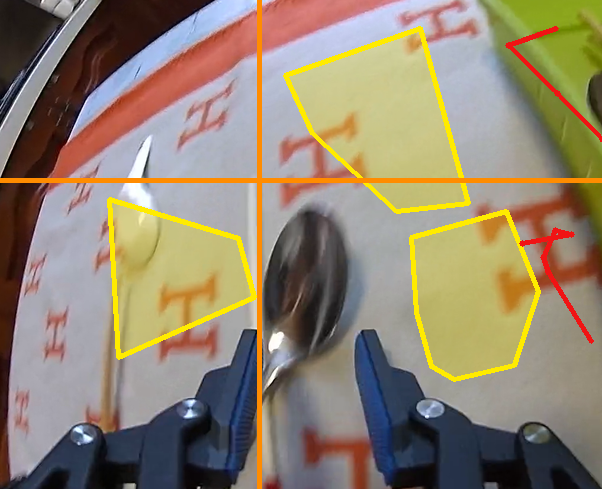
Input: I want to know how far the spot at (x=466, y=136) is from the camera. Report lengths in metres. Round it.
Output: 0.15 m.
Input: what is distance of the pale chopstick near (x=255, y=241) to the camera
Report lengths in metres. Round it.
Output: 0.18 m.
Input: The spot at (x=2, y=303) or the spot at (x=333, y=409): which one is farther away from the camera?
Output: The spot at (x=2, y=303).
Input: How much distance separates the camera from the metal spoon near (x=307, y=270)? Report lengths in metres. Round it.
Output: 0.14 m.
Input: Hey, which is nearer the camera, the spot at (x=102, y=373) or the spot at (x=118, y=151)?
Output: The spot at (x=102, y=373).
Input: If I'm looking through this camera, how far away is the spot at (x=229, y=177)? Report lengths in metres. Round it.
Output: 0.21 m.
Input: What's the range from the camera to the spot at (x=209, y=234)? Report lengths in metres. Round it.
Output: 0.20 m.
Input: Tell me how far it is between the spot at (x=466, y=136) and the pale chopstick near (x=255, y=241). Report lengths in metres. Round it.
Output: 0.11 m.
